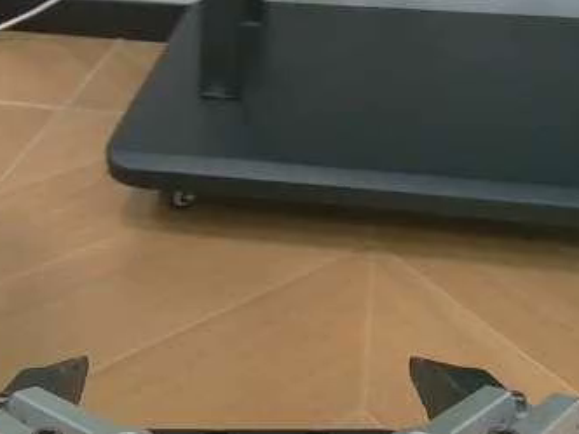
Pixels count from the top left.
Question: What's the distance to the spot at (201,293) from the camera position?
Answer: About 58.9 cm.

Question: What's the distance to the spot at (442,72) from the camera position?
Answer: About 76.5 cm.

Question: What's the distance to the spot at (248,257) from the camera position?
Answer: About 63.3 cm.

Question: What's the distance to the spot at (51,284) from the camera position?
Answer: About 58.8 cm.

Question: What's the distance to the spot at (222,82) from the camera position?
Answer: About 68.2 cm.

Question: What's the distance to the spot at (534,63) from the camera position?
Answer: About 79.3 cm.

